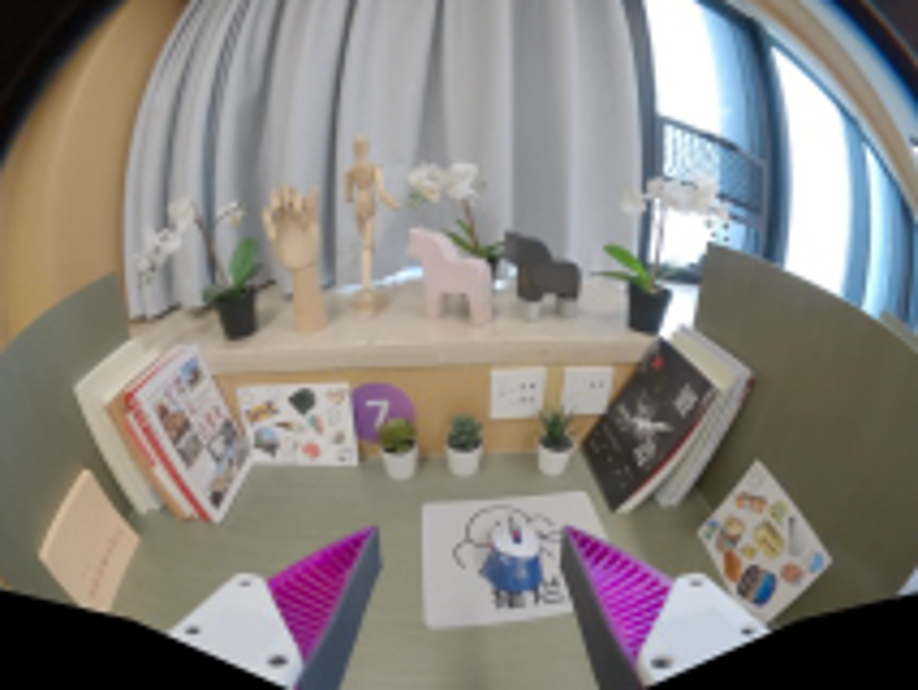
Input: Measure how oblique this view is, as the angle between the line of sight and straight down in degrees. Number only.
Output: 67
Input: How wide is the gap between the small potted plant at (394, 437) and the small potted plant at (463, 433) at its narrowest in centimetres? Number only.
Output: 5.1
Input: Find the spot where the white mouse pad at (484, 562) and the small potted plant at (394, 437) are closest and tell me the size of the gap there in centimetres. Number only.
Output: 7.2
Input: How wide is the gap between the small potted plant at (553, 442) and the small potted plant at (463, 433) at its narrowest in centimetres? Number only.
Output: 9.0
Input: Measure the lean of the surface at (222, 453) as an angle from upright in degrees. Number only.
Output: 13
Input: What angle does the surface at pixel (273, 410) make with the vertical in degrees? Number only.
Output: 10
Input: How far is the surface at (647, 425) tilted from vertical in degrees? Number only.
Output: 25
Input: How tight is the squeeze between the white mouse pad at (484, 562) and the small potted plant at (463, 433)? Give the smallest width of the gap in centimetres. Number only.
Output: 6.0
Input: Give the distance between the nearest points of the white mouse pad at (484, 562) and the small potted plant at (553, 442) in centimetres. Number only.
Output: 4.5
